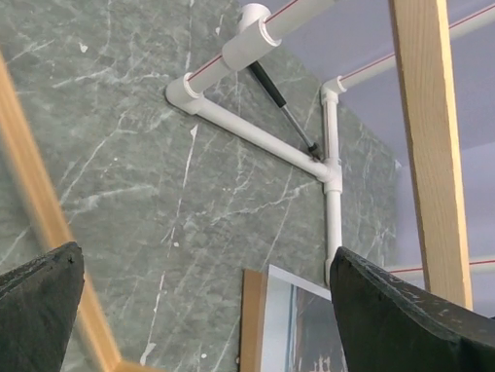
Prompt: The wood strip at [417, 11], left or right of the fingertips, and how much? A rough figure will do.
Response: right by 3 inches

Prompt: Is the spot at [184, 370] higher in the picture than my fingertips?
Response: no

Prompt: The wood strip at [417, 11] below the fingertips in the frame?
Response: no

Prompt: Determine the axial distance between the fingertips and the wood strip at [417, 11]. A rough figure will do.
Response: around 3 inches

